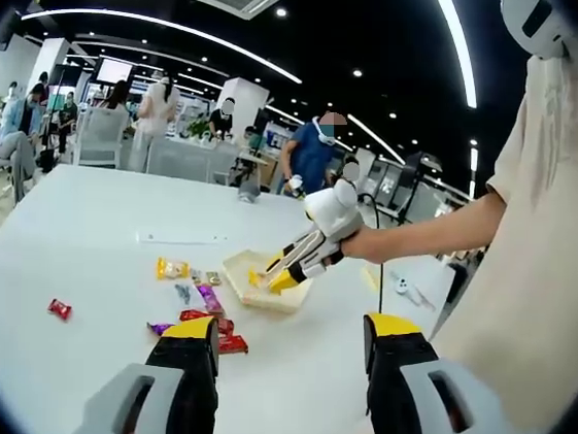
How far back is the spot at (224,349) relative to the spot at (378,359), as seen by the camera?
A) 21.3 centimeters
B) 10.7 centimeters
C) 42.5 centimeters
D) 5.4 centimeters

A)

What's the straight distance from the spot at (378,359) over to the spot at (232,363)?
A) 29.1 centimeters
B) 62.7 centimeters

A)

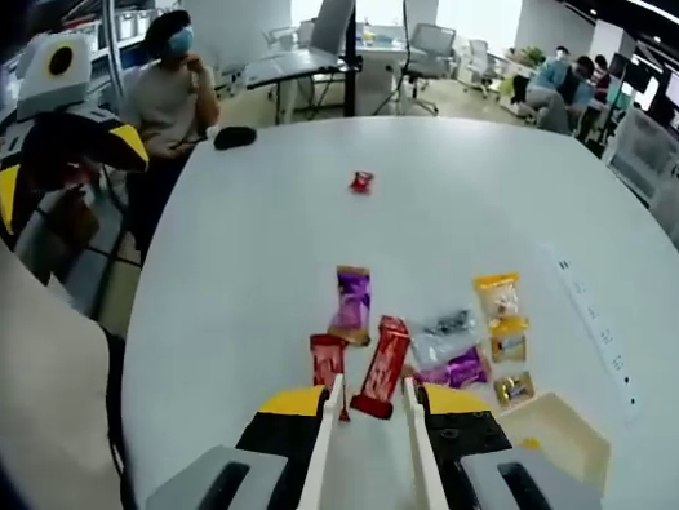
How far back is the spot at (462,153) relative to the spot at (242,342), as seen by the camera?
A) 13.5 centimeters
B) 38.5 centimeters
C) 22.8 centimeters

C)

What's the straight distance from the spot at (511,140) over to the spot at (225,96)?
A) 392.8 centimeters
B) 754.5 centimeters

A)

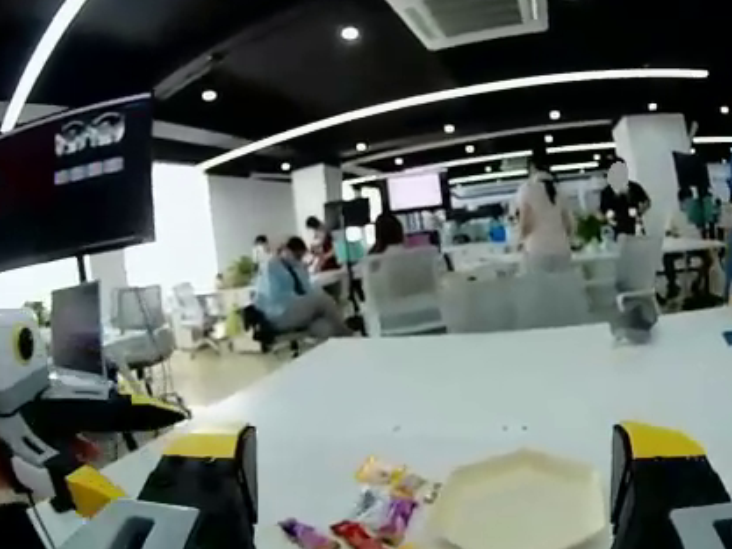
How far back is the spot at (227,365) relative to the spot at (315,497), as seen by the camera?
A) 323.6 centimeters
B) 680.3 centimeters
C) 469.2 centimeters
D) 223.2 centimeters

A)

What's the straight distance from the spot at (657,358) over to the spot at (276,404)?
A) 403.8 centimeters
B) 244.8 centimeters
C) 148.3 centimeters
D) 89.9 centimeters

D)

